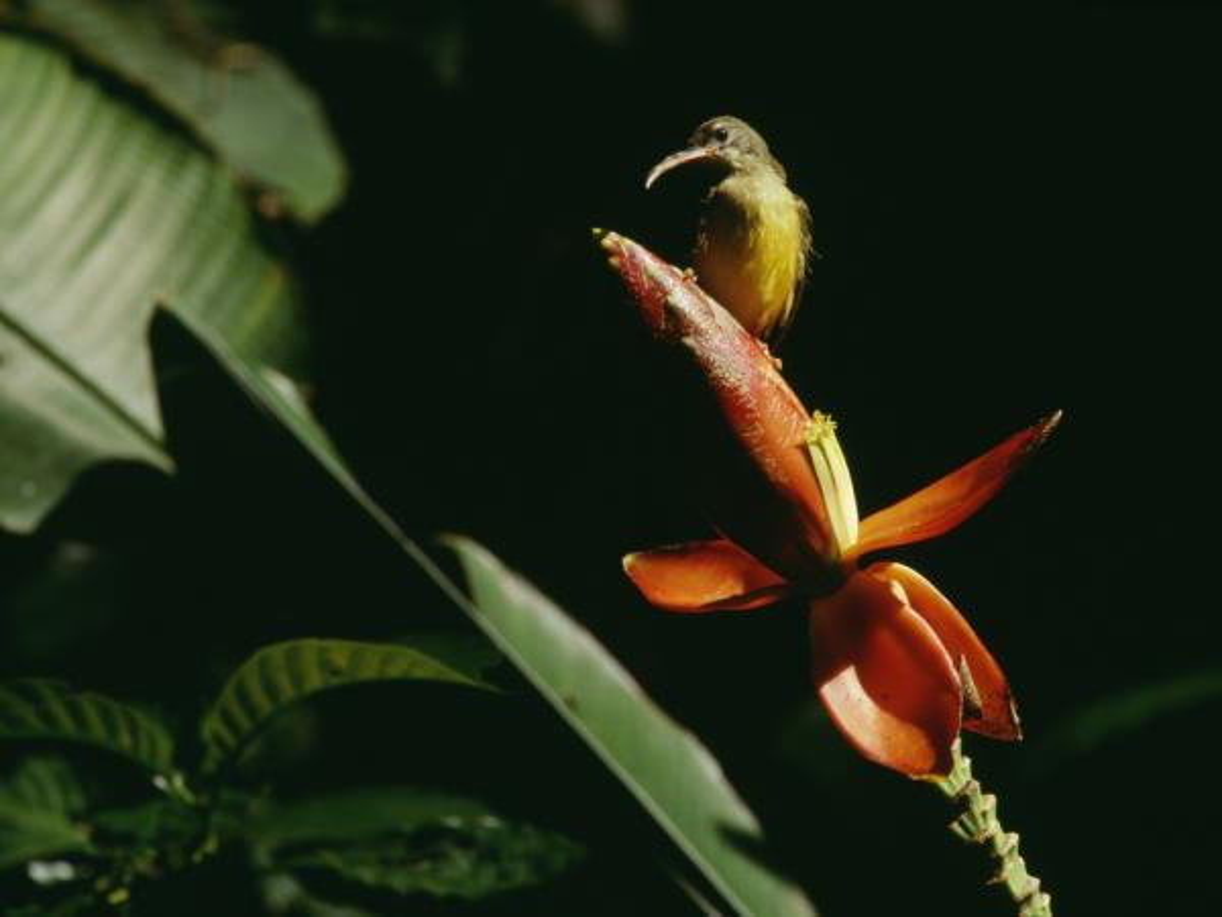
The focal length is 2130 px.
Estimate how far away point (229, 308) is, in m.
1.132
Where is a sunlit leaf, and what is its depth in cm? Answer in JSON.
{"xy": [304, 681], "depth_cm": 73.0}
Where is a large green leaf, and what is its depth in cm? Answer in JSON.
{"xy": [410, 844], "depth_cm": 84.7}
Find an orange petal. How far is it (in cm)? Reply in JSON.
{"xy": [952, 494], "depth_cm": 65.6}
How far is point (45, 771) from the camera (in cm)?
90.7
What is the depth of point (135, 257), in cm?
112.4
